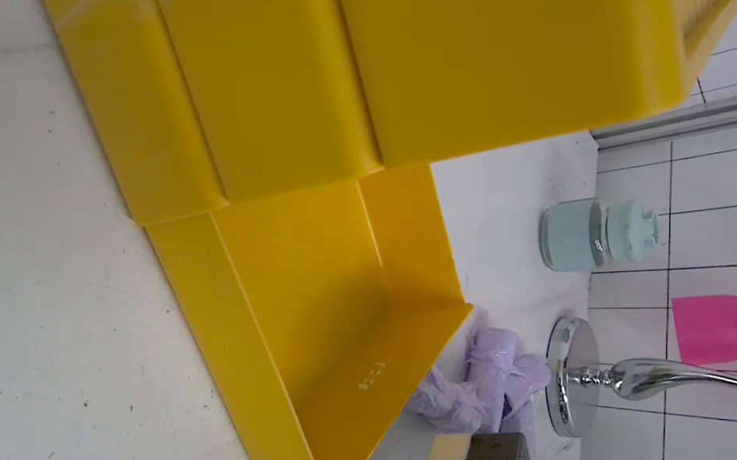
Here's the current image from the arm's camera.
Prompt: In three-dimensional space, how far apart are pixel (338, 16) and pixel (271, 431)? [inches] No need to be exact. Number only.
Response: 8

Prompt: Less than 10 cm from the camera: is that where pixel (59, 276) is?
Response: No

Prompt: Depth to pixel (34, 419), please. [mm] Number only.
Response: 202

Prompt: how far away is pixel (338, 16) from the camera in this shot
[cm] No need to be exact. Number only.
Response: 16

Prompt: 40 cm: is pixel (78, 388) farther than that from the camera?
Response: No

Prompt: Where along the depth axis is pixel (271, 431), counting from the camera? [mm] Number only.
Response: 269

